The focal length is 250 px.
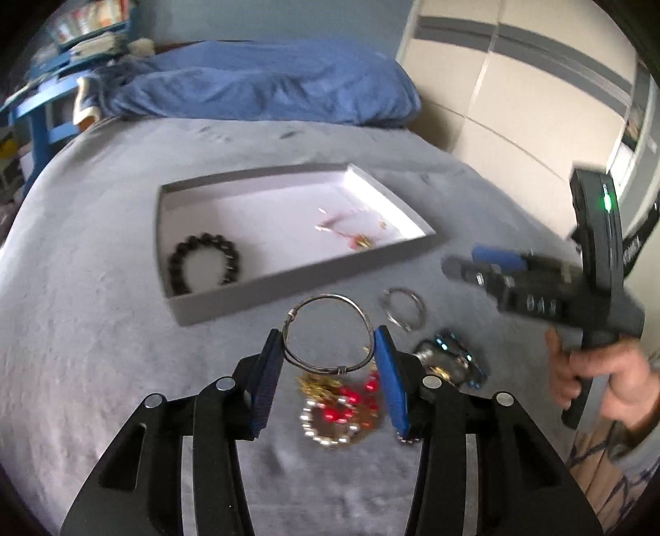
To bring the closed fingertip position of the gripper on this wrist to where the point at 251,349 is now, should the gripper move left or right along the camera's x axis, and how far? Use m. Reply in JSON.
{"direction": "left", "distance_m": 0.059}

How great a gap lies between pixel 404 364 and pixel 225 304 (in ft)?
0.47

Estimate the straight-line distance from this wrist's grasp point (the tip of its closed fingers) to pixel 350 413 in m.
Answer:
0.07

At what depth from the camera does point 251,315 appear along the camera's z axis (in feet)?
0.65

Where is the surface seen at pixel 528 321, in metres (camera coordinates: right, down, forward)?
(0.267, 0.065, 0.262)

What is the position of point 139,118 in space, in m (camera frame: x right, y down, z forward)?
(-0.649, -0.525, 0.560)

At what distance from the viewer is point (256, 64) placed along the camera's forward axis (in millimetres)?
733

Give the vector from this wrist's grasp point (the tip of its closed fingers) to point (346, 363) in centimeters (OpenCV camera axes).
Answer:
(1.3, 3.4, 5.5)

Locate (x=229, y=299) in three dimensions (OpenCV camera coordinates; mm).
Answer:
(-76, 20, 182)

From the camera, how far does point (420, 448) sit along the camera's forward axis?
0.470ft

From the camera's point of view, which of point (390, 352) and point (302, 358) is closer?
point (390, 352)

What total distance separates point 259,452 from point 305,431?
34 millimetres

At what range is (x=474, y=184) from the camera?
0.62 m

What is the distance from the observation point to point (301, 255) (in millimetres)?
260

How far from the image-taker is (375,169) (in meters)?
0.51

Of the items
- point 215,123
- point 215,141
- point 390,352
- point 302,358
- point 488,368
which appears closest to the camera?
point 390,352

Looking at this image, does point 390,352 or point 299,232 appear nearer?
point 390,352

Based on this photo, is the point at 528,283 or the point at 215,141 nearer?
the point at 528,283

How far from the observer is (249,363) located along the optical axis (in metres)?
0.09

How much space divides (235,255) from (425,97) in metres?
1.84

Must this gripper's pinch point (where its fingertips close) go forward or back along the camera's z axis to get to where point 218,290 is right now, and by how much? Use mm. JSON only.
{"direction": "forward", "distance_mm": 38}

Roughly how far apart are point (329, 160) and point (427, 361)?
43.1 cm

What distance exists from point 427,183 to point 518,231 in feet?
0.81

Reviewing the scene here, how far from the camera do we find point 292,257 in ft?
0.84

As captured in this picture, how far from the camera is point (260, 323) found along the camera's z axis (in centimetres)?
19.5

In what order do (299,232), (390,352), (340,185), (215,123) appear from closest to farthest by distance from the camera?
(390,352)
(299,232)
(340,185)
(215,123)

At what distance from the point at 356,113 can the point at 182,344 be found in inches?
37.65
